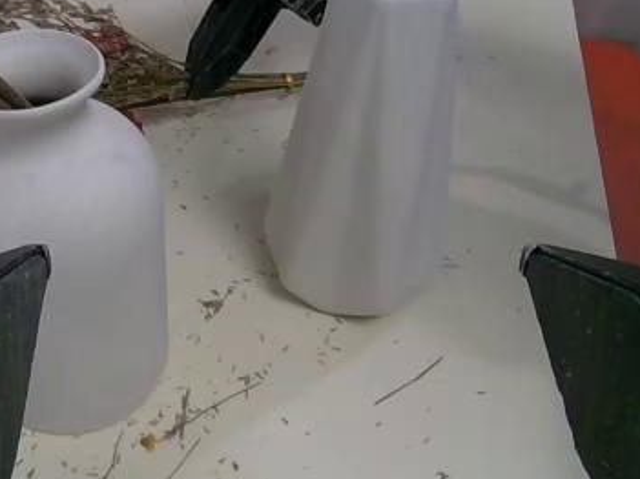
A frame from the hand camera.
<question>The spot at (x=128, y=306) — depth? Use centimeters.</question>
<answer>approximately 23.4 centimeters</answer>
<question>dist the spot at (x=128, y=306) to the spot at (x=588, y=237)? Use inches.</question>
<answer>approximately 9.6 inches</answer>
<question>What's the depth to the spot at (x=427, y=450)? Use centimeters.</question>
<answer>approximately 28.2 centimeters</answer>
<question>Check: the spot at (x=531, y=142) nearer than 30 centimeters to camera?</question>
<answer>no</answer>
